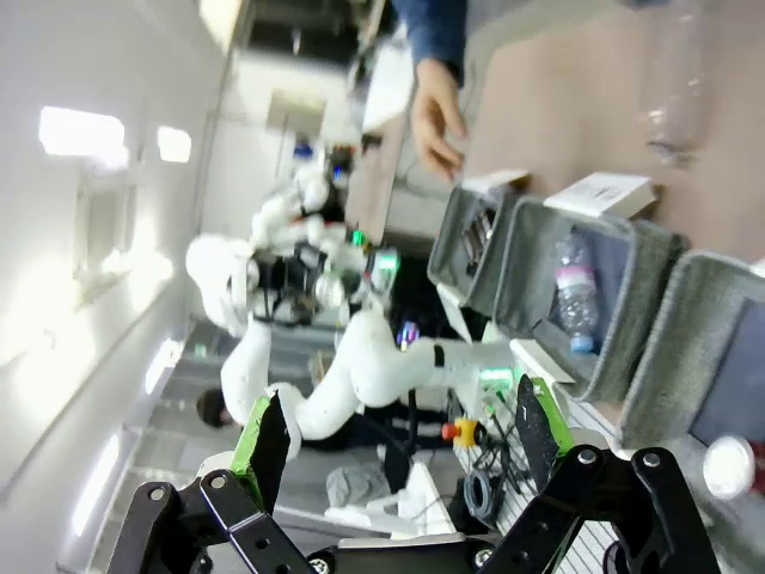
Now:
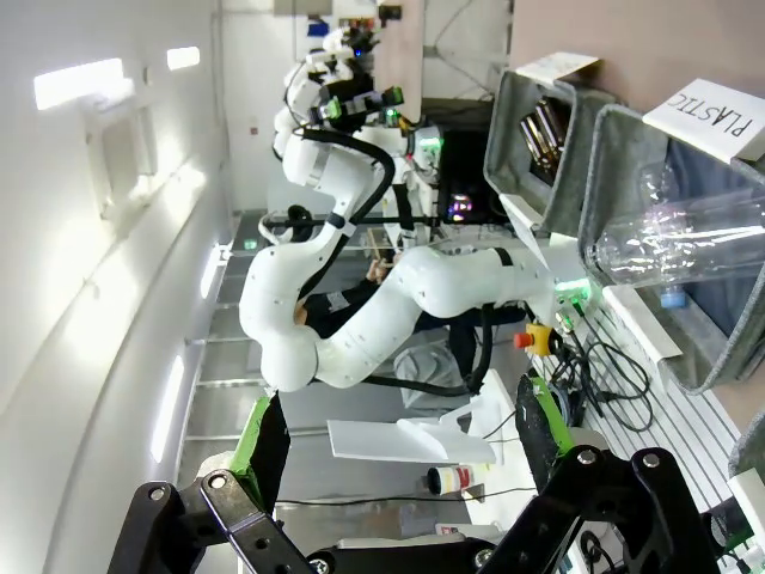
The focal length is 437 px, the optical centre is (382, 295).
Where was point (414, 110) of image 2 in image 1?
[377, 235]
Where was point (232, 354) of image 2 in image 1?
[166, 450]
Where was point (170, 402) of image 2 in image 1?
[100, 475]
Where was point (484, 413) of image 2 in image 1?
[409, 502]
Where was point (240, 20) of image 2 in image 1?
[233, 128]
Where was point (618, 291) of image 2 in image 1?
[527, 345]
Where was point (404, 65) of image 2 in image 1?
[375, 192]
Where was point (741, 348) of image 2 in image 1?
[617, 360]
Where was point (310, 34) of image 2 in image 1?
[295, 154]
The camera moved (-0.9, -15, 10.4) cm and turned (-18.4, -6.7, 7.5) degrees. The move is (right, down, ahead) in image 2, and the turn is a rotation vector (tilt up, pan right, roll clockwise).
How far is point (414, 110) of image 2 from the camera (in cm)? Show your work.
In image 1: (377, 235)
Lens distortion: too large to triangulate
Depth by eye ≈ 173.9 cm
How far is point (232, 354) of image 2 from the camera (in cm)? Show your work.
In image 1: (166, 450)
Lens distortion: too large to triangulate
Depth by eye ≈ 361.8 cm
